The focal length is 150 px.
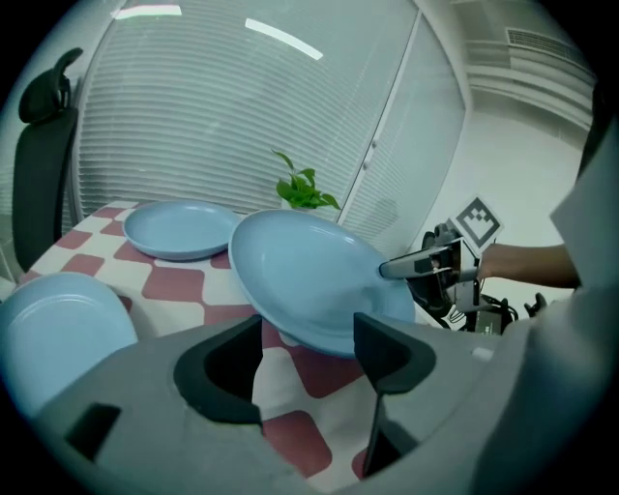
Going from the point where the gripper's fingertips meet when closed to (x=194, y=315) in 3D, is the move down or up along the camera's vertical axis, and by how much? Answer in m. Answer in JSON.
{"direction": "down", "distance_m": 0.031}

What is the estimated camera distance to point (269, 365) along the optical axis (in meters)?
0.126

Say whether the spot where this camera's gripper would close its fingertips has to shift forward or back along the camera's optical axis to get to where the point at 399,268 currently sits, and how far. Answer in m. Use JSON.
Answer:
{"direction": "forward", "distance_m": 0.088}

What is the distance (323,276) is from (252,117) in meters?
0.493

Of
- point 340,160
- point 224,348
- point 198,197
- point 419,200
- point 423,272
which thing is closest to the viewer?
point 224,348

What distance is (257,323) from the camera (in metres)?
0.077

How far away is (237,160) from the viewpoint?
1.303 feet

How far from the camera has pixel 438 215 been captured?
1.135 m

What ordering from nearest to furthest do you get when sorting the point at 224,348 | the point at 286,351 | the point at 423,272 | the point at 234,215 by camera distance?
the point at 224,348 < the point at 286,351 < the point at 423,272 < the point at 234,215

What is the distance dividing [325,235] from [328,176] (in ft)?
1.374

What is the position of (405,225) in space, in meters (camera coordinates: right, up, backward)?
(0.794, 0.160, -1.074)

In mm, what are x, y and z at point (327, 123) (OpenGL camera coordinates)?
(66, 450, -444)

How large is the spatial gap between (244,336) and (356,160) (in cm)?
71.2

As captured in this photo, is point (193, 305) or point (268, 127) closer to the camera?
point (193, 305)

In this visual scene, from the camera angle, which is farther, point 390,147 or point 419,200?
point 419,200

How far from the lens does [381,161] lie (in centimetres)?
63.3

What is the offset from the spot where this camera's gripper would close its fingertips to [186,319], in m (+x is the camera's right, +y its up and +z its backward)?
(-0.151, -0.033, -0.019)

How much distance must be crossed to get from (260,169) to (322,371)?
1.756 ft

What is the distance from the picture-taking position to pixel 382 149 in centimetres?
59.4

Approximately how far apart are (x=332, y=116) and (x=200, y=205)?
539 millimetres

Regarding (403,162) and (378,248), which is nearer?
(403,162)

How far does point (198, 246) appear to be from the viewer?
0.245 m

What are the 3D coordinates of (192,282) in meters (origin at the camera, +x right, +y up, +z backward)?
(-0.168, -0.055, -0.175)

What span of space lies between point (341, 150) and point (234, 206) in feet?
1.545

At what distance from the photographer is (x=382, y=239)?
999mm

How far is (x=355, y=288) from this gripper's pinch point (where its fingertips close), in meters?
0.130

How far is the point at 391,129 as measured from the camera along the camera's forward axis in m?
0.550
